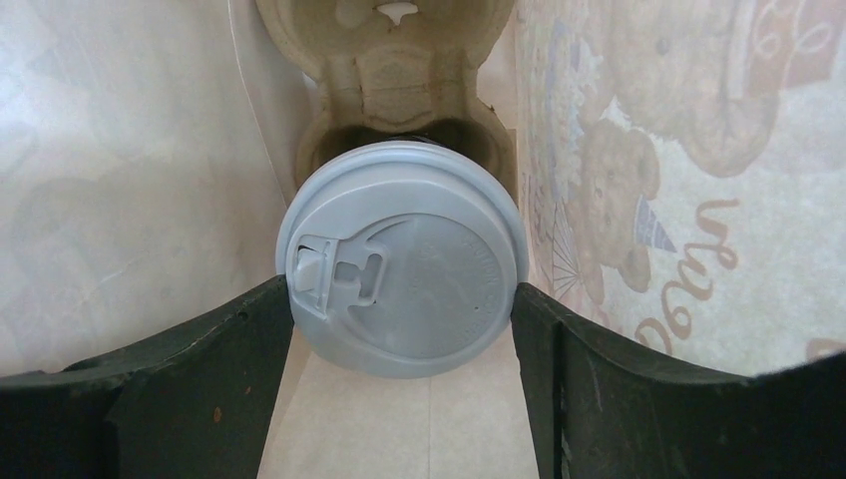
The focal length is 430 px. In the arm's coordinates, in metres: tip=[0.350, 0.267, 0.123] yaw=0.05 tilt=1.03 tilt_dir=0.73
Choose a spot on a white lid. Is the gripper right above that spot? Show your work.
White lid: at (403, 253)
Spot straight below the gripper: (401, 288)
Gap right in the image ≈ -0.005 m
Gap up in the image ≈ 0.015 m
Image right, in the arm's axes = (cos(yaw), sin(yaw)) = (cos(0.05), sin(0.05)) = (0.999, 0.050)
Image up, in the arm's axes = (-sin(yaw), cos(yaw)) = (-0.050, 0.999)
Move = gap right * image right + gap up * image up = -0.005 * (0.999, 0.050) + 0.015 * (-0.050, 0.999) = (-0.006, 0.015) m
Target = tip + move = (0.350, 0.267) + (-0.006, 0.015) = (0.344, 0.282) m
Length of the move = sqrt((-0.006)^2 + 0.015^2) = 0.016 m
Lined up (within 0.02 m)? 0.016 < 0.02, so yes
